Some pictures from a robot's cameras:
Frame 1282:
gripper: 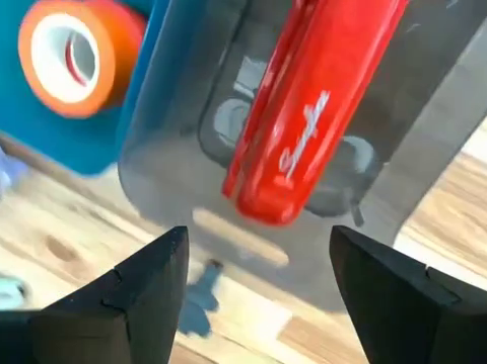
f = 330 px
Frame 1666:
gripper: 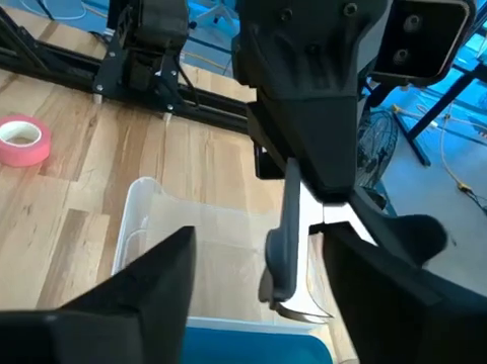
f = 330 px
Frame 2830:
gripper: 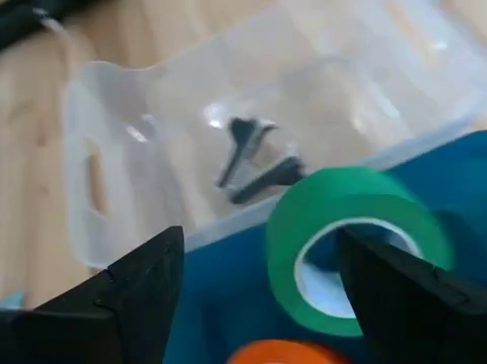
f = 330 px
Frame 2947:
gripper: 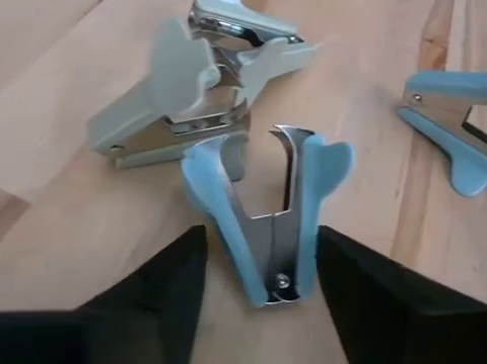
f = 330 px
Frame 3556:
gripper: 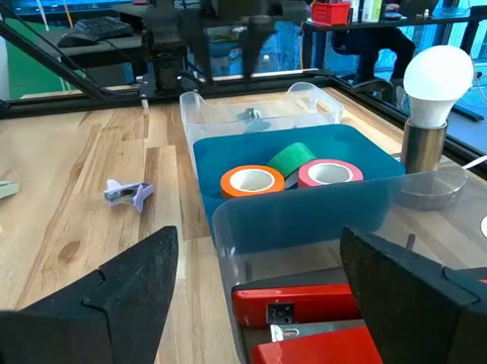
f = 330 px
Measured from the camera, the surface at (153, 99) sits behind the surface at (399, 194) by 39.3 cm.
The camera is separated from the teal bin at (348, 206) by 28.4 cm.
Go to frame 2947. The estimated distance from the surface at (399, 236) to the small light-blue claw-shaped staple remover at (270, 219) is 5.7 cm.
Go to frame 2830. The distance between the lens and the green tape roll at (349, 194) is 10.2 cm.
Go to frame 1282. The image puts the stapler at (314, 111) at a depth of 14.1 cm.
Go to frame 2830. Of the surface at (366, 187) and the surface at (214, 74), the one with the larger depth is the surface at (214, 74).
